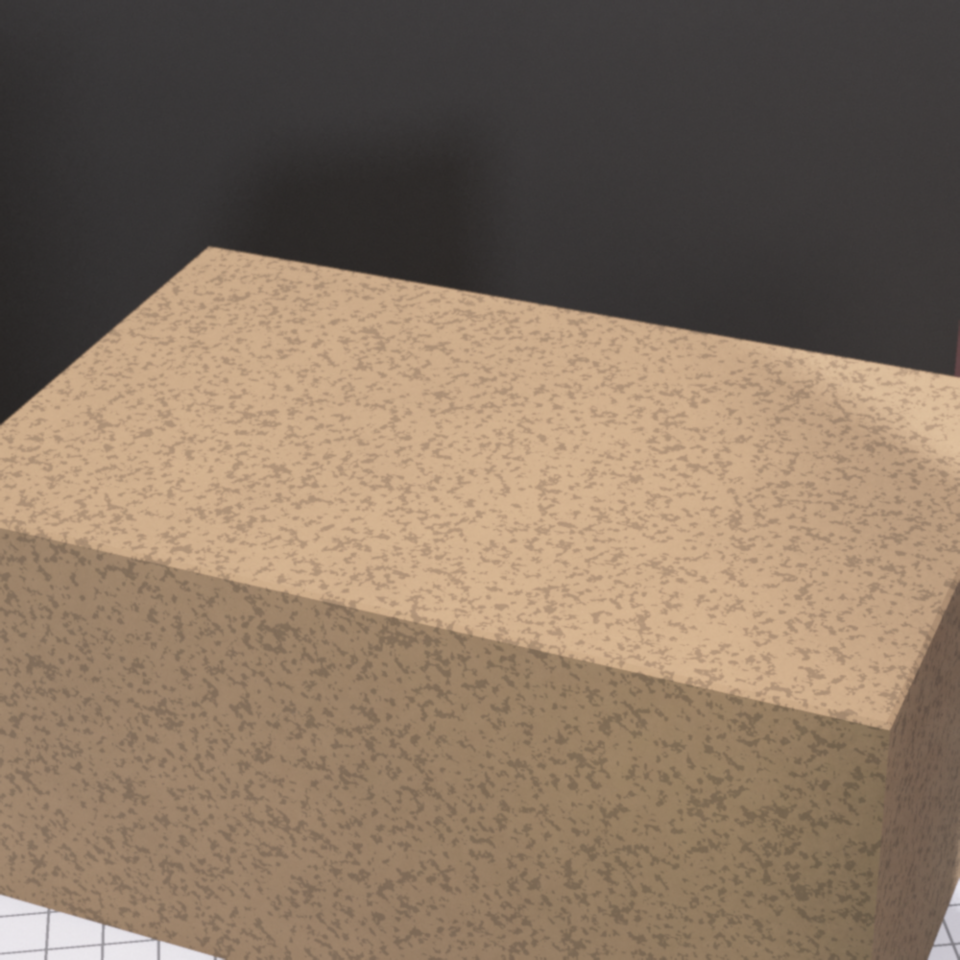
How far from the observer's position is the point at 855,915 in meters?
0.391

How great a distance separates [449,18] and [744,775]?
495 millimetres

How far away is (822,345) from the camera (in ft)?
3.007

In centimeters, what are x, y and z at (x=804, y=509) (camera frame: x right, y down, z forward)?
(5.6, 0.5, 42.3)

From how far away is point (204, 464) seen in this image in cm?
44.0

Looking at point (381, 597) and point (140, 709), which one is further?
point (140, 709)

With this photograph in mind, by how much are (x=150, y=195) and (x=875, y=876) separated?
0.528 m

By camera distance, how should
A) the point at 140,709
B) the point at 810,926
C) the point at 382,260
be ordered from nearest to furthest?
the point at 810,926 → the point at 140,709 → the point at 382,260

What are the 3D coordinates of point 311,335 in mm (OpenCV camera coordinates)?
(-33, -29, 482)

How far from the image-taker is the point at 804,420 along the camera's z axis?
0.449m

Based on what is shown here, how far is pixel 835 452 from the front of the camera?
439 mm

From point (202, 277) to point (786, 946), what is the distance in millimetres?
191

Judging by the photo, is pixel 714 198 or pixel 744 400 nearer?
pixel 744 400

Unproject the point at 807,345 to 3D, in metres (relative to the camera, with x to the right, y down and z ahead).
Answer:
(0.123, -0.051, 0.916)

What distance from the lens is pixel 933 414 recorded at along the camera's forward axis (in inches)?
17.71

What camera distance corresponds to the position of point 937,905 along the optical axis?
1.483 feet

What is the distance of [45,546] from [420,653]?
0.071 m

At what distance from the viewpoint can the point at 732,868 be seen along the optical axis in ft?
1.301

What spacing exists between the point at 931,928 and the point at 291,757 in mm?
124

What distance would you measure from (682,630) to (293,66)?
1.587ft

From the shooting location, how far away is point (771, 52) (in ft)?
2.799

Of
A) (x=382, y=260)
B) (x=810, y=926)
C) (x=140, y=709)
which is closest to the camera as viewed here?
(x=810, y=926)

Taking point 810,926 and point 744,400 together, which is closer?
point 810,926
